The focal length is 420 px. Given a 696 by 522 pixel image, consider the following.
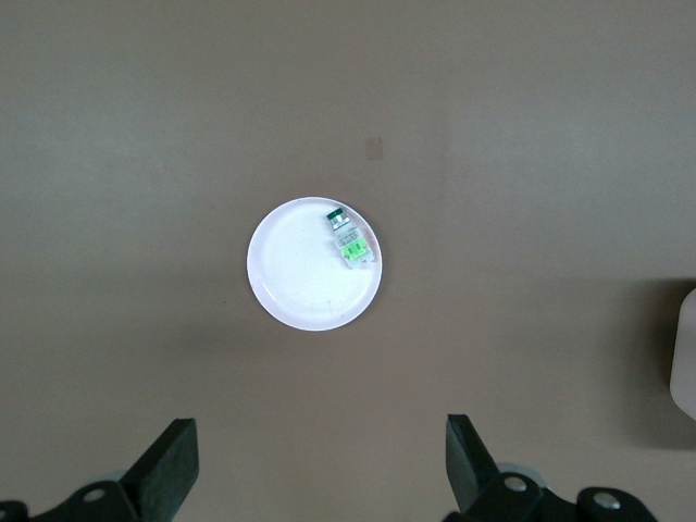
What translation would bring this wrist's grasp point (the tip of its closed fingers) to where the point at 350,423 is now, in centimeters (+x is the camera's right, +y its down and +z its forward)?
(0.9, 17.2, 46.1)

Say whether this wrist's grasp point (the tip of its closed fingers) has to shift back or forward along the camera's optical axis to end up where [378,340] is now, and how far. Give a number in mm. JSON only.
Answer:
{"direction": "forward", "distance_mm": 443}

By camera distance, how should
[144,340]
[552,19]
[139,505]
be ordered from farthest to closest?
[144,340], [552,19], [139,505]

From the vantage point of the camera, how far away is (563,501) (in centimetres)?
10.6

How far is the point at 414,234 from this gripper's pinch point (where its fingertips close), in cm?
44.6

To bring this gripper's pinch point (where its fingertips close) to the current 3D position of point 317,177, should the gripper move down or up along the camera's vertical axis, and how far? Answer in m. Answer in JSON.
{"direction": "up", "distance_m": 0.183}

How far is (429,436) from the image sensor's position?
625mm

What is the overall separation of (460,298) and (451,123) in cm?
24.1

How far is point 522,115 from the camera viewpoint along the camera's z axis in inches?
22.10

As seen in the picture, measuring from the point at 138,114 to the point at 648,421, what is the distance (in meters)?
0.850

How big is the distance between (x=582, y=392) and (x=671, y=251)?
0.764 ft

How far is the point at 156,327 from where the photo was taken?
24.09 inches

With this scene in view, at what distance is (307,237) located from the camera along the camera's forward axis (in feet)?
1.929

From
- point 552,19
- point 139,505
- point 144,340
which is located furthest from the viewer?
point 144,340

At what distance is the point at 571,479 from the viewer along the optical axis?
2.067 ft

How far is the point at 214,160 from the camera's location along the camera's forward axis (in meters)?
0.578

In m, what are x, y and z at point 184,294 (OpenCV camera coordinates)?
(-0.240, 0.041, 0.604)

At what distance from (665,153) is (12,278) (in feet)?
3.058

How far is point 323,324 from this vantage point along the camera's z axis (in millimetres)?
596

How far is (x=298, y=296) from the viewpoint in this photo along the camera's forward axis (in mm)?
598

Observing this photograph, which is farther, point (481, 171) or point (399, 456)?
point (399, 456)

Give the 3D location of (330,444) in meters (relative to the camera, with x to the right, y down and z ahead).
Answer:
(-0.032, 0.268, 0.630)

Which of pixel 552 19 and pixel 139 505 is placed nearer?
pixel 139 505

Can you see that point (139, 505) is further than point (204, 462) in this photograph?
No

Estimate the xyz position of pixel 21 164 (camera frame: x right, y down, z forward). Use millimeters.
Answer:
(-461, -141, 584)

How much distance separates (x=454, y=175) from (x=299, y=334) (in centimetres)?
31.1

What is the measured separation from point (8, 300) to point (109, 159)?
26.1 centimetres
